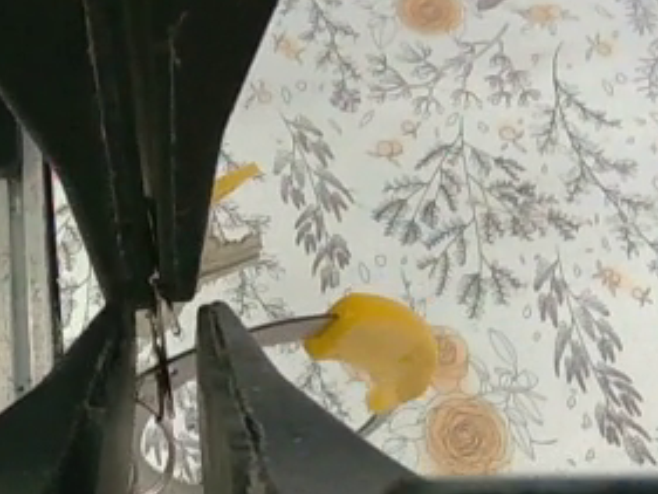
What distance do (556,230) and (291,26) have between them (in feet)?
0.623

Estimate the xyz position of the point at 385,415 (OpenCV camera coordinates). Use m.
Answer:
(0.024, 0.077, 0.437)

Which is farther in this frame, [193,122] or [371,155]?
[371,155]

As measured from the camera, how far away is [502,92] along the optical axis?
1.769ft

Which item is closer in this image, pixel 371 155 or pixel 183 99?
pixel 183 99

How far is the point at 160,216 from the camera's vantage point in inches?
5.16

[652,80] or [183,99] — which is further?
[652,80]

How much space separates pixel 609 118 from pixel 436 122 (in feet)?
0.317

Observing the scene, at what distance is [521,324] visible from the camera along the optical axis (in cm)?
47.1

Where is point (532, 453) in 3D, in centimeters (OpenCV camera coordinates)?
(9.0, 9.3, 44.1)

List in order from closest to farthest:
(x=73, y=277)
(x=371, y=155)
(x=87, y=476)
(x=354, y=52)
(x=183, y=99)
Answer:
(x=87, y=476) < (x=183, y=99) < (x=73, y=277) < (x=371, y=155) < (x=354, y=52)

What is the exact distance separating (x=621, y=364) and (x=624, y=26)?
21.7 centimetres

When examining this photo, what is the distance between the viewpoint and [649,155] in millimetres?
530

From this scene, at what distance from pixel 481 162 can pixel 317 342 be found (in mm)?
146

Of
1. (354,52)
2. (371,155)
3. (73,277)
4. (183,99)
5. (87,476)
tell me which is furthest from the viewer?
(354,52)

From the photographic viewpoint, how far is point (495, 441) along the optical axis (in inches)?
17.38

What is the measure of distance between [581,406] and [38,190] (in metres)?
0.289

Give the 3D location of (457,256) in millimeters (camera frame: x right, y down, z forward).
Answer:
(63, 4, 485)

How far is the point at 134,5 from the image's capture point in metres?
0.099

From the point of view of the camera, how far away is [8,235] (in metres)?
0.458

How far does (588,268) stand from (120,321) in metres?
0.393

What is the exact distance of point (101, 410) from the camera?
98 mm

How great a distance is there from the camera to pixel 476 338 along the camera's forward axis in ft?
1.525
